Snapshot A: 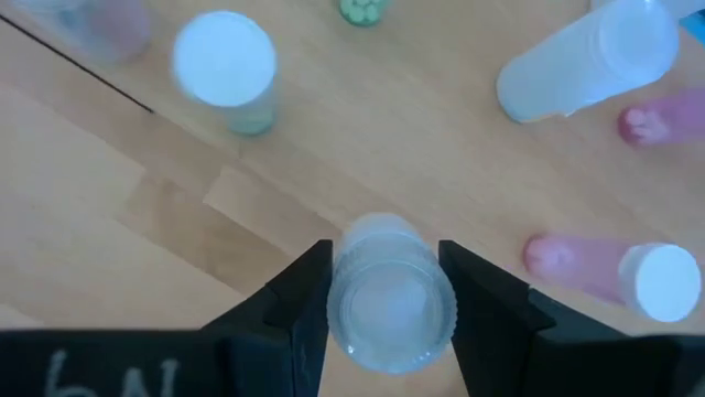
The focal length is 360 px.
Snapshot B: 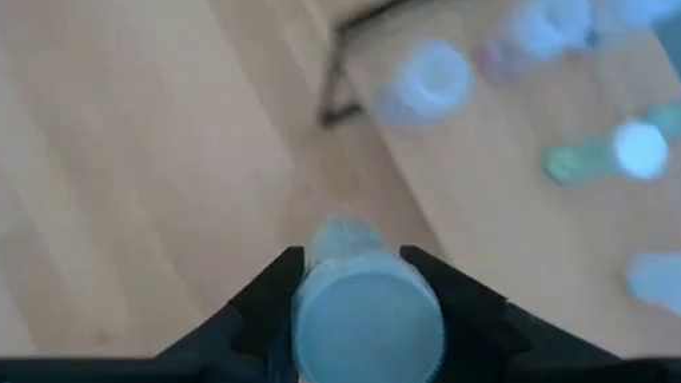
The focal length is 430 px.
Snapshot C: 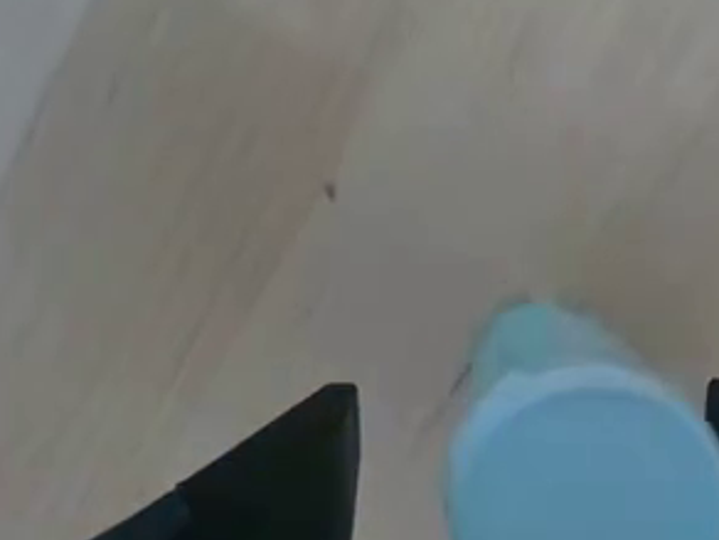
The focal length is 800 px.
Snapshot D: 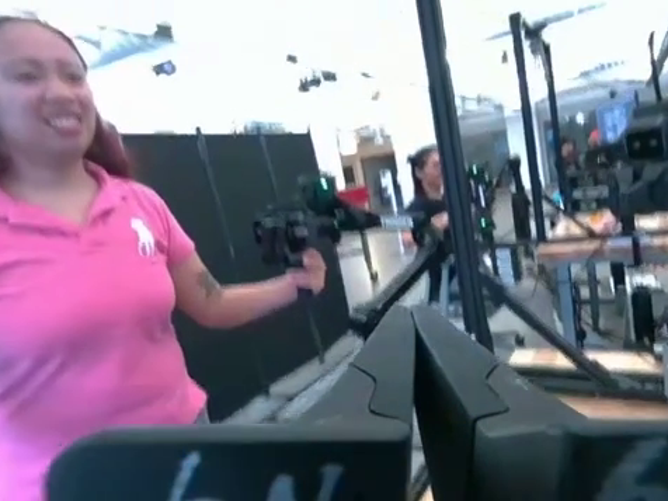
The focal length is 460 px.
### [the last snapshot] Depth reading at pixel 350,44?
Looks like 3933mm.

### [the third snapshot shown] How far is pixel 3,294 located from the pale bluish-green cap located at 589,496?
~111mm

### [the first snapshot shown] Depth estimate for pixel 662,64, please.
Roughly 121mm.

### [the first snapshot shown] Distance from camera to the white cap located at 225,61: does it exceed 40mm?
yes

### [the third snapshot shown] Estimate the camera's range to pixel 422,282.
Around 132mm.

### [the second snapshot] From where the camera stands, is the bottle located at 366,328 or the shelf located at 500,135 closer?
Closer: the bottle

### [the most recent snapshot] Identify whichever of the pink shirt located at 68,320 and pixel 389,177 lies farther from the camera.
I'd go with pixel 389,177.

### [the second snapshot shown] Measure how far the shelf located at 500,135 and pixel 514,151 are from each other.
The distance is about 14mm.

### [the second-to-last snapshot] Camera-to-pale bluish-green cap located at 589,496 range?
It's roughly 70mm from the lens.

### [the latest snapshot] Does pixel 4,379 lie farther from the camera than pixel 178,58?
no

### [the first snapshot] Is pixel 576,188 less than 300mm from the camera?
yes

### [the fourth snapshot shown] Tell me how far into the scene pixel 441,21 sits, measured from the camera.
711mm.

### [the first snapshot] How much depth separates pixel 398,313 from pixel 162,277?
Depth difference is 200mm.

